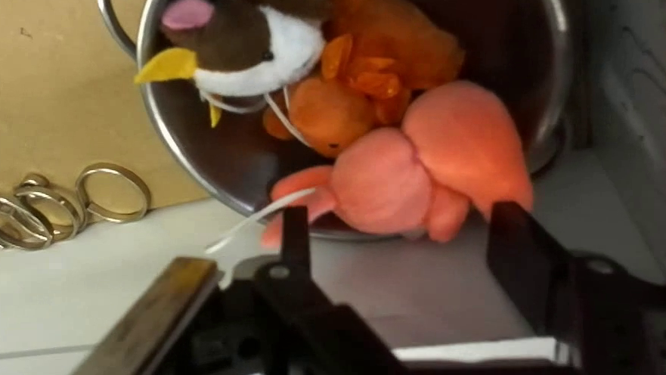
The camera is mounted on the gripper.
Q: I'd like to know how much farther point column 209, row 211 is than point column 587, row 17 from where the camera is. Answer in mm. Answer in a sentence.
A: From the viewpoint, point column 209, row 211 is farther than point column 587, row 17 by approximately 73 millimeters.
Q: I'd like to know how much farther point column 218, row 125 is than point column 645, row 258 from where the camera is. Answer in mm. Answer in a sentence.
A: From the viewpoint, point column 218, row 125 is farther than point column 645, row 258 by approximately 31 millimeters.
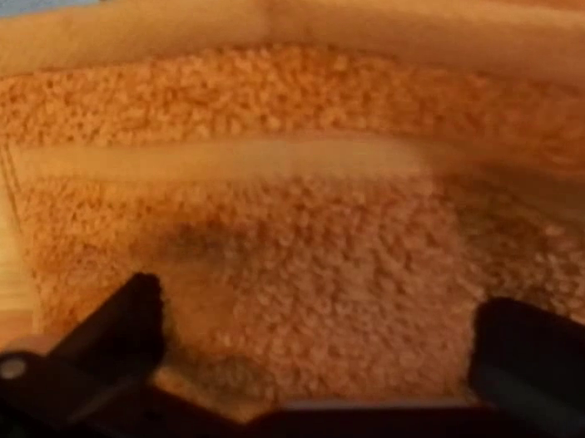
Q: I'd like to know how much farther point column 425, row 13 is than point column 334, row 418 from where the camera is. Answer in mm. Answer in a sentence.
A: From the viewpoint, point column 425, row 13 is farther than point column 334, row 418 by approximately 33 millimeters.
